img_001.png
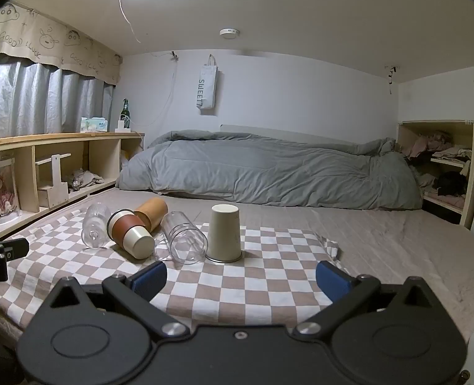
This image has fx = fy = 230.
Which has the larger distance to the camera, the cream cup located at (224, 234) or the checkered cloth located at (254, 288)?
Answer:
the cream cup
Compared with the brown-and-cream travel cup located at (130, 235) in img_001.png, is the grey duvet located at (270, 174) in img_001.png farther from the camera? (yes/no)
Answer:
yes
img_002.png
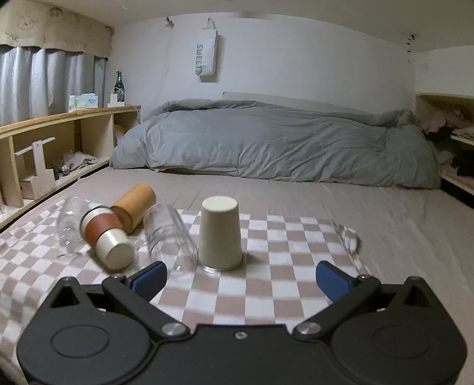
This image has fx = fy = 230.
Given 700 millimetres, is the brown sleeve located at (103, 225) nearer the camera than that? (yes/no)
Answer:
yes
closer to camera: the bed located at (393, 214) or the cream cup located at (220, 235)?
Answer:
the cream cup
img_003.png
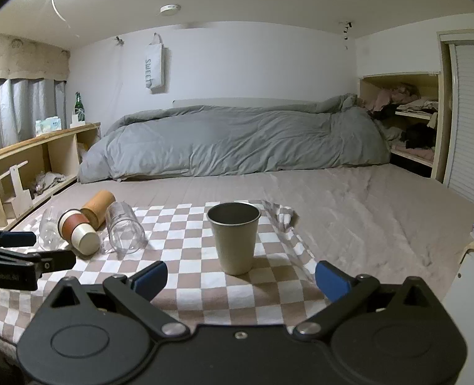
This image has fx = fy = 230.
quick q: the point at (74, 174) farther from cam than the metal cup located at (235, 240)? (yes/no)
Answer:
yes
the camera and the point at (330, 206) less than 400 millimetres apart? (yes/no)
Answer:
no
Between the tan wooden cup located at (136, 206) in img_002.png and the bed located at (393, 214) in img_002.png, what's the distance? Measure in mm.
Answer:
856 millimetres
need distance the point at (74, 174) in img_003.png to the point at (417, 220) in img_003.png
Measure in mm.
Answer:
1683 millimetres
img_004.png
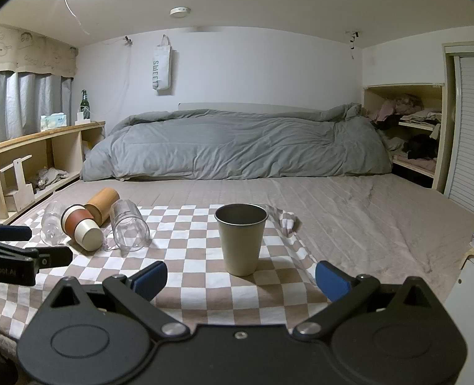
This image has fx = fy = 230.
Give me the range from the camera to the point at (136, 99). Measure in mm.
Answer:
1403 millimetres
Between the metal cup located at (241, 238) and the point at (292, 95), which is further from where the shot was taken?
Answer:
the point at (292, 95)
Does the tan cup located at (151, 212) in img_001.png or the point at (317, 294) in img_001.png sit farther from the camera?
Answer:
the tan cup located at (151, 212) in img_001.png
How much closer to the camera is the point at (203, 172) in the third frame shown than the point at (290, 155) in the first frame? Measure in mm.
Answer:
196 millimetres
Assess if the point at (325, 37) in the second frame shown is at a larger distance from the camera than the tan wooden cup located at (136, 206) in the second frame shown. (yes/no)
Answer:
yes
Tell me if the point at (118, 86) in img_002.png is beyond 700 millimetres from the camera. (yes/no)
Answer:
yes
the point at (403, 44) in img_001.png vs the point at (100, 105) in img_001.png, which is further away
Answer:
the point at (100, 105) in img_001.png
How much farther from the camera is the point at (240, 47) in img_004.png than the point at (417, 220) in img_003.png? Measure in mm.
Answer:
762 millimetres
